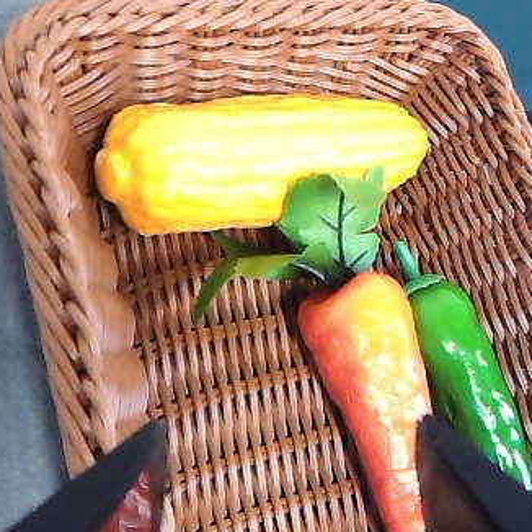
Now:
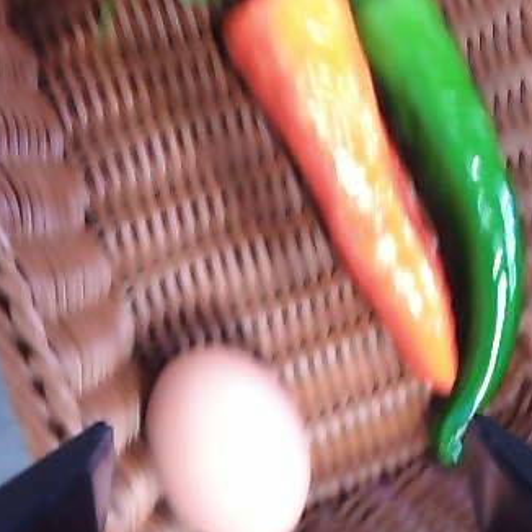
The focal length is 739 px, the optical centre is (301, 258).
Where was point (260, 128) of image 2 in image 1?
[316, 396]
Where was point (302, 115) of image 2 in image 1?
[367, 398]
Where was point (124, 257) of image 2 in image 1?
[187, 514]
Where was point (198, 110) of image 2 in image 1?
[265, 377]
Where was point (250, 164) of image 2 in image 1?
[305, 429]
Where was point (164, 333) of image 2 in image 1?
out of view
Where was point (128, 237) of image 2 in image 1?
[193, 495]
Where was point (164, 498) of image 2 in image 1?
out of view
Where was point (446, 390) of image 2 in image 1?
out of view
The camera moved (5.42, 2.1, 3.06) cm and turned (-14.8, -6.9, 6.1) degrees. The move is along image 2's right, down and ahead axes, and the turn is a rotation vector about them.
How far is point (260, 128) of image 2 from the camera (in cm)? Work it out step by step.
In image 1: (316, 396)
Lens distortion: small
Corrected for the turn = (316, 396) rotated by (14.8, 6.9, -6.1) degrees = (410, 197)
Disparity in x = 410 - 260 = 150 px
Pixels from centre = 410 - 301 = 109 px
Depth = (focal length * move right - pixels from centre * move ahead) / disparity = (739 * 5.42 - 109 * 3.06) / 150 = (4005.38 - 333.54) / 150 = 3671.84 / 150 = 24.5 cm
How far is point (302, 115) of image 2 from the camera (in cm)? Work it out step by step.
In image 1: (367, 398)
Lens distortion: small
Corrected for the turn = (367, 398) rotated by (14.8, 6.9, -6.1) degrees = (461, 194)
Disparity in x = 461 - 302 = 159 px
Pixels from centre = 461 - 301 = 160 px
Depth = (focal length * move right - pixels from centre * move ahead) / disparity = (739 * 5.42 - 160 * 3.06) / 159 = (4005.38 - 489.6) / 159 = 3515.78 / 159 = 22.1 cm
